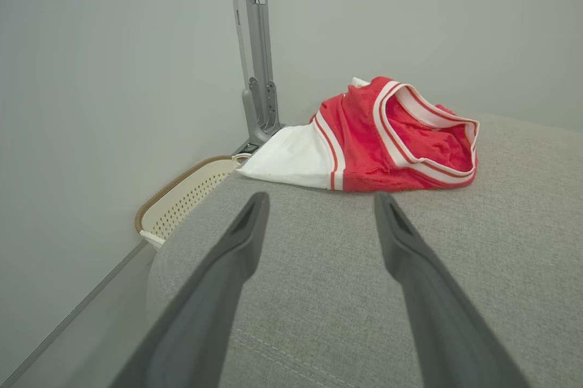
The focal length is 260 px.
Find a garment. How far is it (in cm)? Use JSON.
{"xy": [388, 140], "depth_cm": 27.6}
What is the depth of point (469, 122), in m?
0.31
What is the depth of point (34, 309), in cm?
39.1
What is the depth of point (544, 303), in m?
0.19
